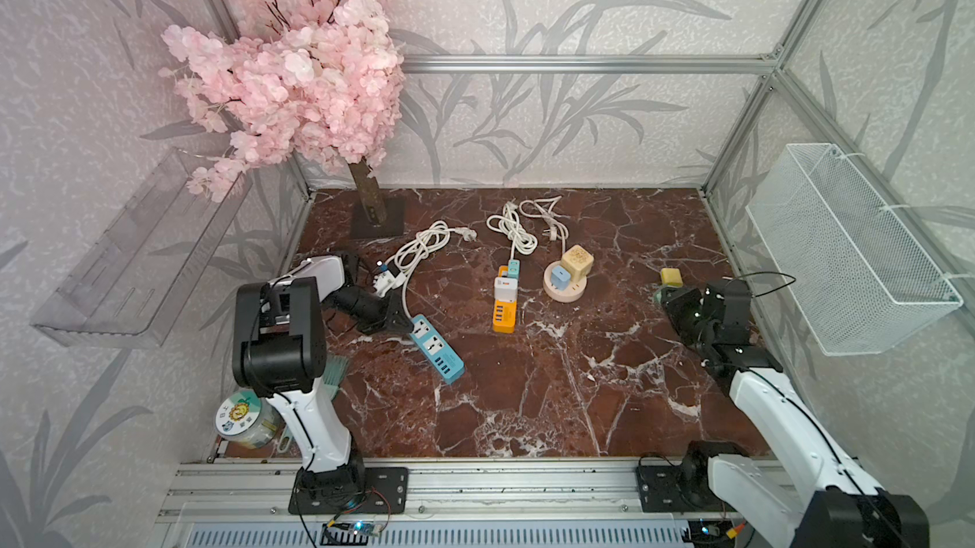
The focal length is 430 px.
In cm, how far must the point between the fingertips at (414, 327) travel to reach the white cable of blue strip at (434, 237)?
26.1
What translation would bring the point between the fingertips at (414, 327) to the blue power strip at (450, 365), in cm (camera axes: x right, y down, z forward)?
8.2, 6.7, -4.3
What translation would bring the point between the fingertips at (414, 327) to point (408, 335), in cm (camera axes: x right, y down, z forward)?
-1.4, 2.0, 1.1
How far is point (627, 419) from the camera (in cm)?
83.2
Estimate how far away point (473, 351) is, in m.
0.93
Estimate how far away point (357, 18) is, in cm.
66.2
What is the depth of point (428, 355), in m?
0.89
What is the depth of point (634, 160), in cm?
121.3
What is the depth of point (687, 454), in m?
0.68
